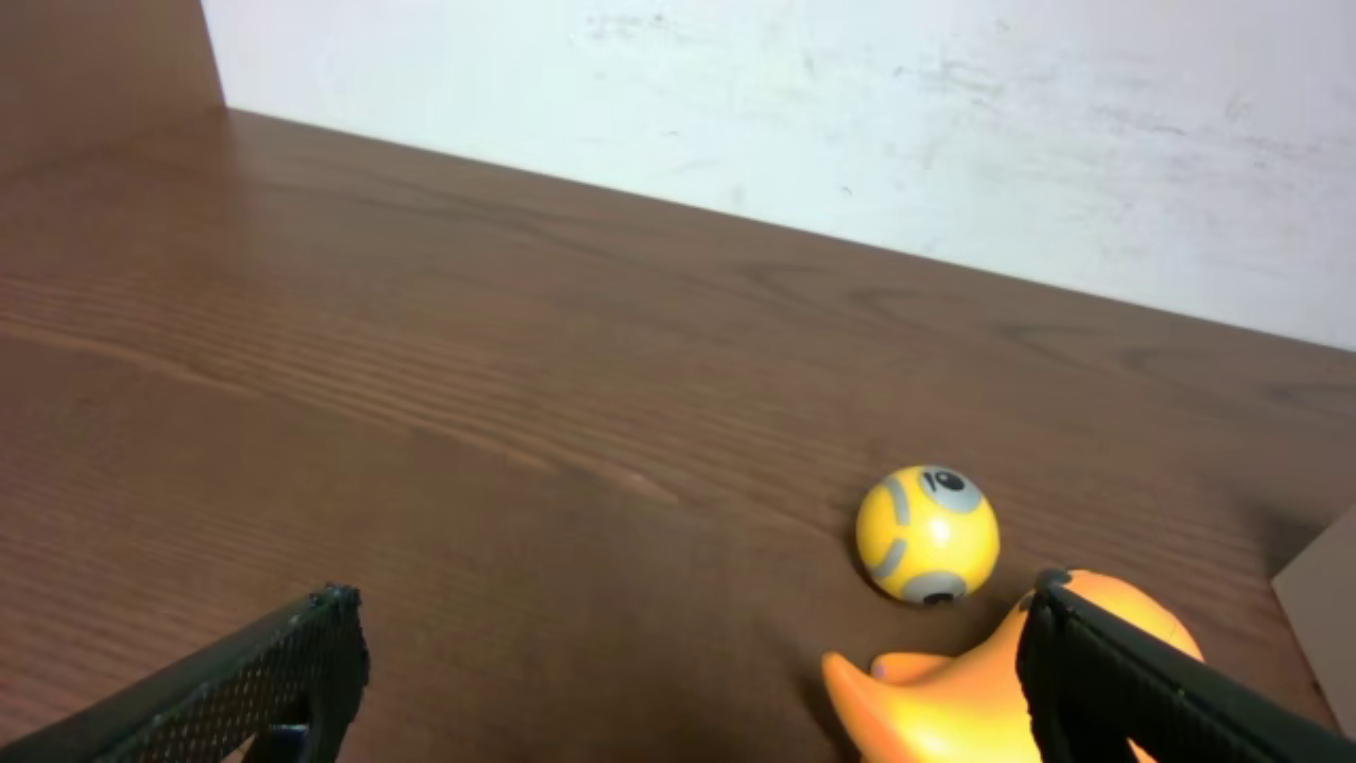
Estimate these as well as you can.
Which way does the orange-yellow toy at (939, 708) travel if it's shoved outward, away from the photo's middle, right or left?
right
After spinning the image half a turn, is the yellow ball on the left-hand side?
yes
